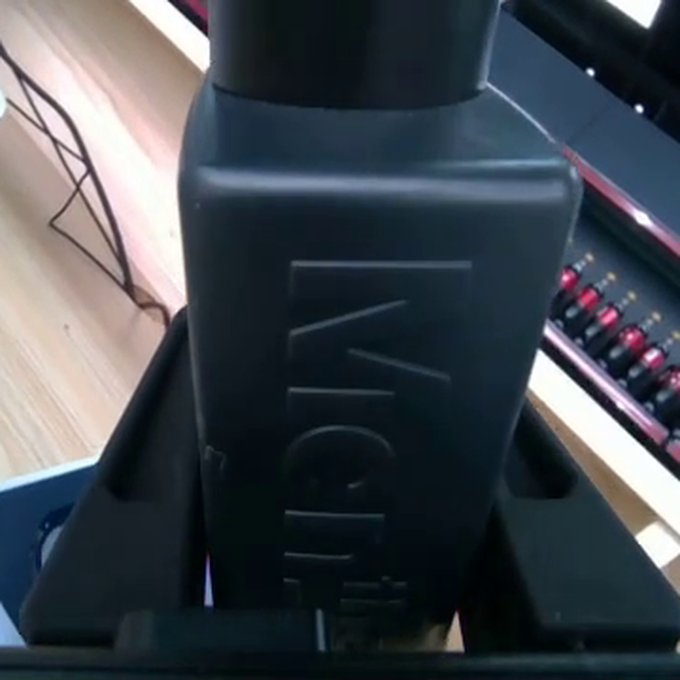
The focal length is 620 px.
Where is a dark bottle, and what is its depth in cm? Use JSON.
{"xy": [382, 191], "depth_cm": 5.4}
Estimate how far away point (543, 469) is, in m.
0.089
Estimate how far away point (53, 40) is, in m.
0.612
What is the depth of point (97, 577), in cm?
6.9
